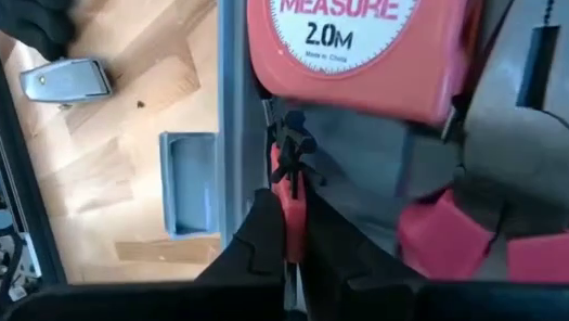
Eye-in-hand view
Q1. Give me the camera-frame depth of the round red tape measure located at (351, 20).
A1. 8.6cm.

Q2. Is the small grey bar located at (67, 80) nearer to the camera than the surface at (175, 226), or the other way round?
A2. The surface at (175, 226).

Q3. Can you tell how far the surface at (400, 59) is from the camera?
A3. 8.2cm.

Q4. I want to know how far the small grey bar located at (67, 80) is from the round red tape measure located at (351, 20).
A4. 21.6cm.

